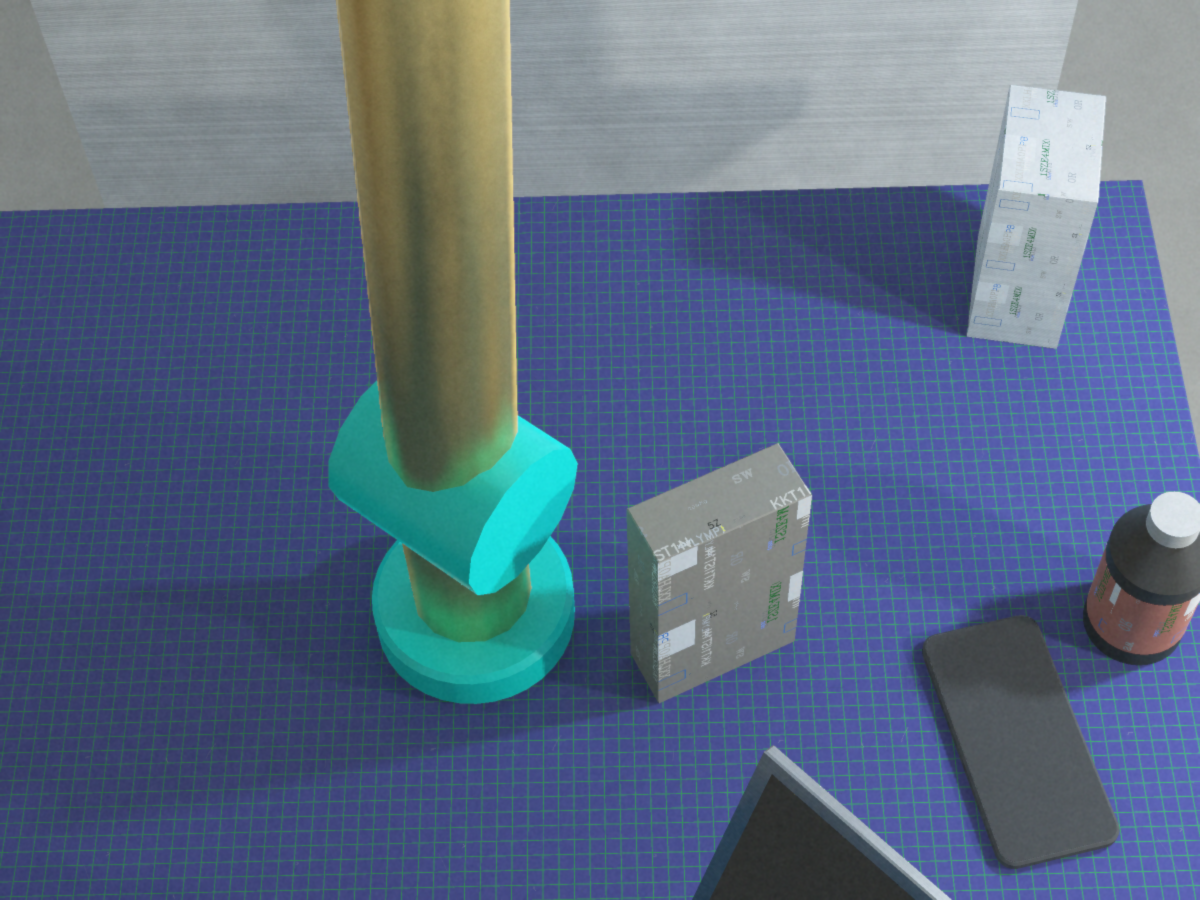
Please compute the straight-line distance between the phone at column 1019, row 742 and the box at column 1036, row 215. Give it in meters. Reply in plain English. -> It's about 0.33 metres.
Find the distance between the phone at column 1019, row 742 and the camera. Give it in meters. Reply in plain English. -> 1.21 metres, roughly.
Next: the box at column 1036, row 215 or the point at column 518, row 155, which is closer to the camera? Reply in plain English. -> It looks like the box at column 1036, row 215 is nearer.
Please report the distance between the lens and the point at column 518, row 400. Give it in meters. Reply in plain English. -> The point at column 518, row 400 sits about 1.36 metres away.
What's the depth to the bottle at column 1146, row 581, in meters? Reply in plain English. -> 1.17 metres from the camera.
how far away is the point at column 1020, row 799 from the camera in this shot
Give it in meters. Reply in plain English. -> About 1.19 metres.
Camera distance of the point at column 949, row 498, in meters? Reply in plain English. -> Depth: 1.31 metres.
